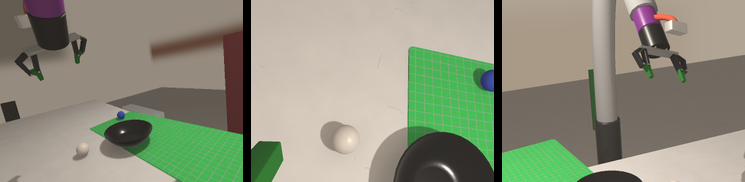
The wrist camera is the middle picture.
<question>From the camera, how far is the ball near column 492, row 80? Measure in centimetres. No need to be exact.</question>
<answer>43 centimetres</answer>
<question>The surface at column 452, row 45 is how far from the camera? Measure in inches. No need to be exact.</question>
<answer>19 inches</answer>
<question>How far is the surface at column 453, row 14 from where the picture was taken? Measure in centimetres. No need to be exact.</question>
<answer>51 centimetres</answer>
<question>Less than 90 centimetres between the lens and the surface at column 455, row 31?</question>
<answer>Yes</answer>
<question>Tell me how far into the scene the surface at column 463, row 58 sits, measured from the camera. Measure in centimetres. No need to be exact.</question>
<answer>48 centimetres</answer>
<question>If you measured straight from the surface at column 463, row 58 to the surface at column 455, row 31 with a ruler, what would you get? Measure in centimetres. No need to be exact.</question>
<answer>6 centimetres</answer>
